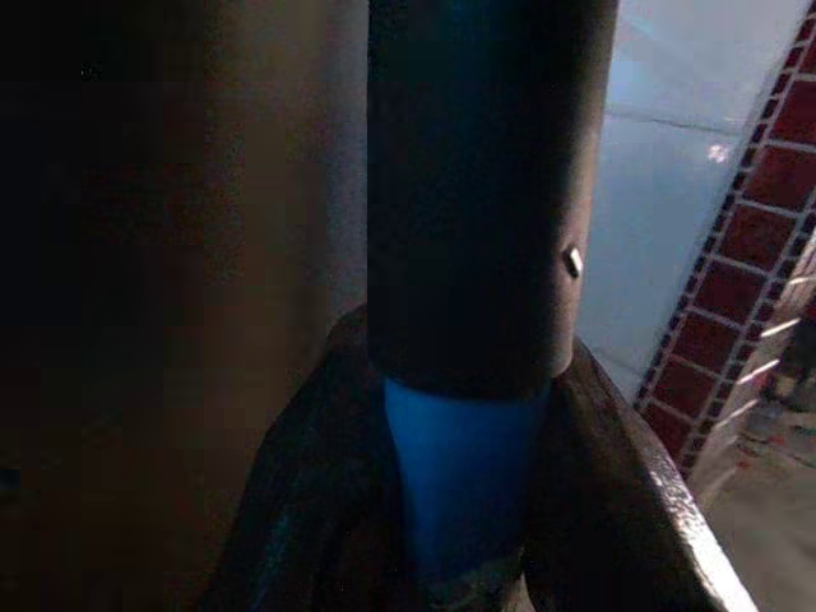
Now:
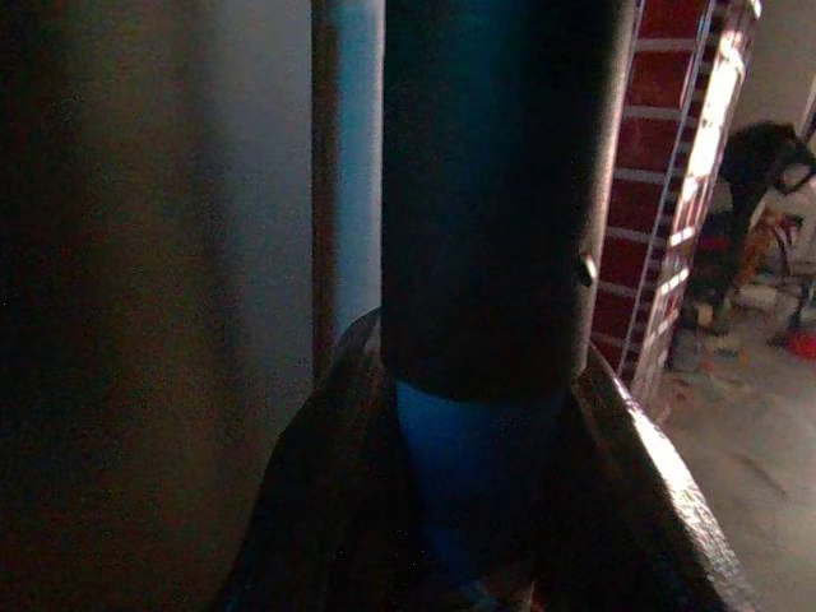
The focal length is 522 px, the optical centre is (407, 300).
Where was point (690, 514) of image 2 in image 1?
on the gripper
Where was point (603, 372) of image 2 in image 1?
on the gripper
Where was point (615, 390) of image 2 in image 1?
on the gripper
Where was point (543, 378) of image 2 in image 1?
on the gripper
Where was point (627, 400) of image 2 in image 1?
on the gripper
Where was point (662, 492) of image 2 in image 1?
on the gripper
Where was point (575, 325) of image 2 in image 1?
on the gripper
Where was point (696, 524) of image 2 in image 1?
on the gripper
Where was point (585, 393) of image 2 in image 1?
on the gripper
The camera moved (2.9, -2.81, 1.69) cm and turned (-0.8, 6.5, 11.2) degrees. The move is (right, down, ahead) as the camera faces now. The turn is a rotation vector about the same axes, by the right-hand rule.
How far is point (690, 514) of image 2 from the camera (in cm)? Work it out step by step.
In image 1: it moves with the camera, so can't triangulate
Estimated depth ~ 5.8 cm
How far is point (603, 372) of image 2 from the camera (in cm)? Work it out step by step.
In image 1: it moves with the camera, so can't triangulate
Estimated depth ~ 6.8 cm
